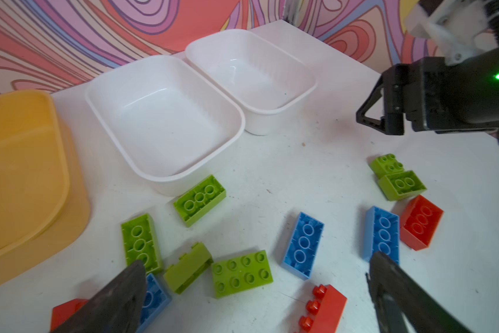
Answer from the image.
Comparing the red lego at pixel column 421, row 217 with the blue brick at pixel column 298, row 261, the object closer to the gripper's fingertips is the blue brick.
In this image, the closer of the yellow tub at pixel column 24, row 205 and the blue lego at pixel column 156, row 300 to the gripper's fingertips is the blue lego.
